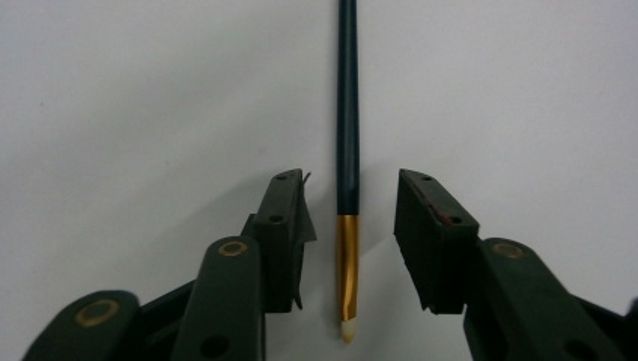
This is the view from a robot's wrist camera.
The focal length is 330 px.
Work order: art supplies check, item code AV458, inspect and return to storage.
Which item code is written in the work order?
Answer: AV458
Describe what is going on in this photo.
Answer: A slender paintbrush lies on a plain pale surface with its bristle end pointing toward the bottom of the photo. The two dark jaws of a gripper are open on either side of it, and it has not been grasped.
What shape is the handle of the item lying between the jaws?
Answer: It is long, straight and narrow, like a thin rod.
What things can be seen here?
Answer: A paintbrush, gripper jaws, a pale surface
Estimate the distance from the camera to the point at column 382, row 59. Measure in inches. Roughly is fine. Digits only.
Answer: 5
